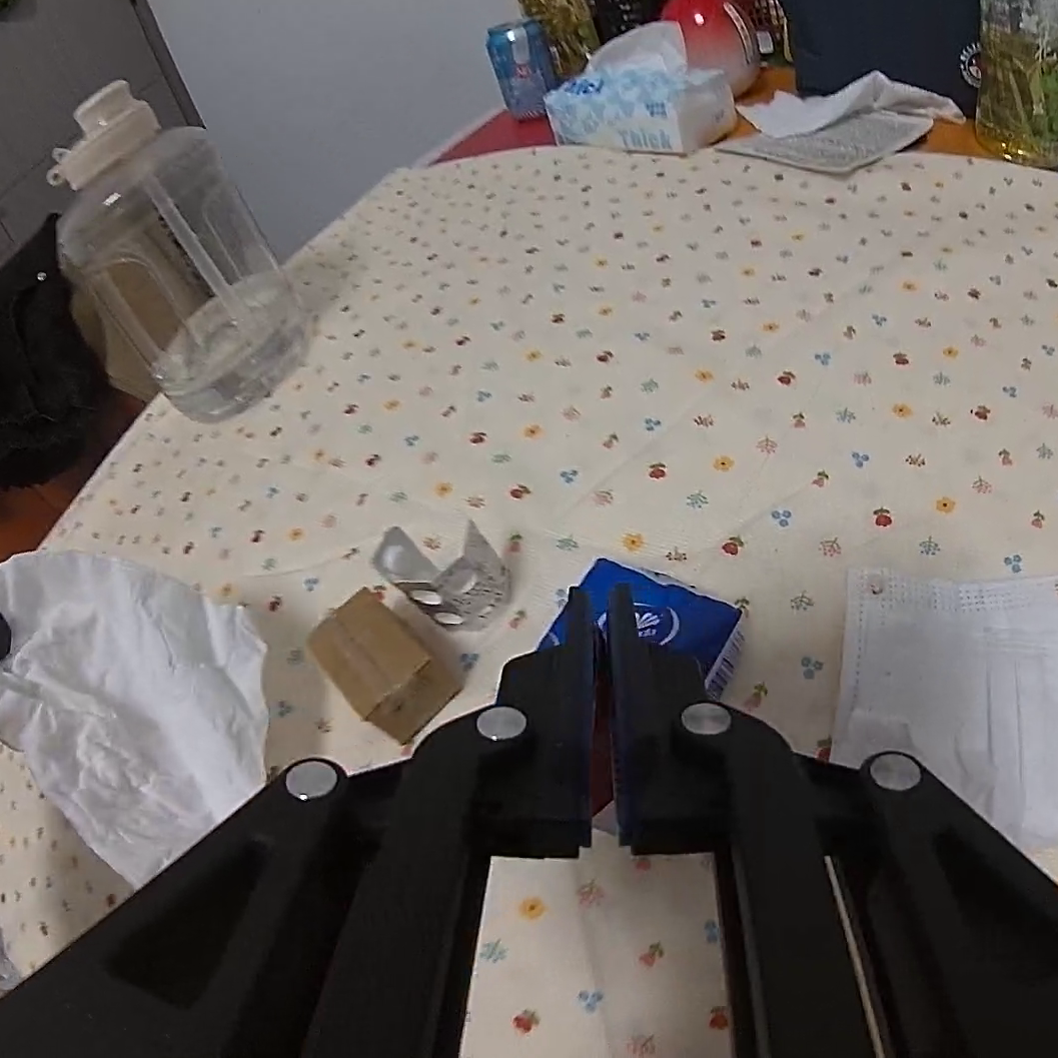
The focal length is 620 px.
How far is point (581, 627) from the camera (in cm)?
10.6
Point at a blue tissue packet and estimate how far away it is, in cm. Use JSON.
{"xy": [677, 617], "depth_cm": 18.0}
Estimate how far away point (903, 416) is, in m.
0.230
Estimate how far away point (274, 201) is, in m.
1.440
